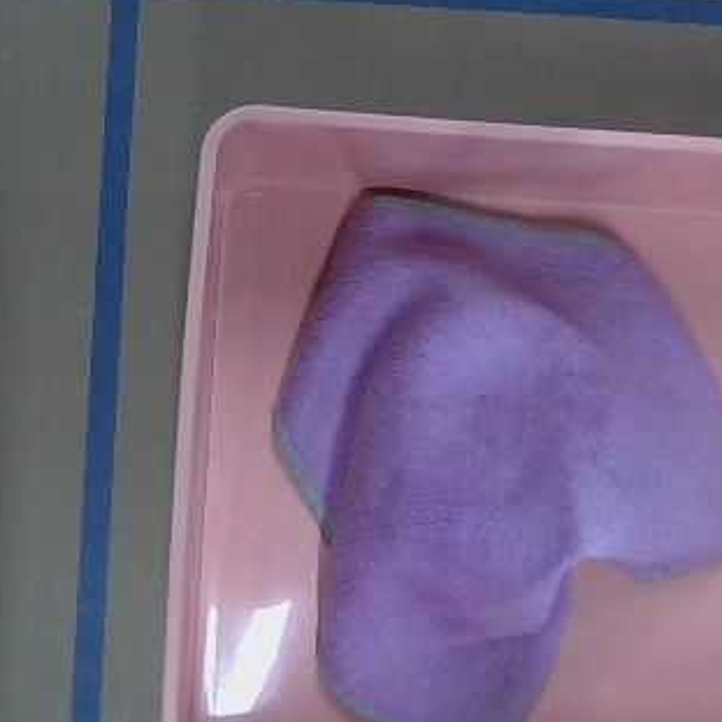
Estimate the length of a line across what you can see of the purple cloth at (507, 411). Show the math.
Actual size ≈ 15.1 cm
Opposite edges: (328, 566), (656, 285)
Size in pixels = √((656 - 328)² + (566 - 285)²) = 432 px
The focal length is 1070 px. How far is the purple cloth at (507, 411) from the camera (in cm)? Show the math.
Depth = focal length · actual size / size in pixels = 1070 · 15.1 / 432 = 37.4 cm
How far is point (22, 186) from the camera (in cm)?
38.3
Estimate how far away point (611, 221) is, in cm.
39.8
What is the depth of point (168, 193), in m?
0.388
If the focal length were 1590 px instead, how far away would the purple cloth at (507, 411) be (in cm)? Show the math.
Depth = focal length · actual size / size in pixels = 1590 · 15.1 / 432 = 55.6 cm
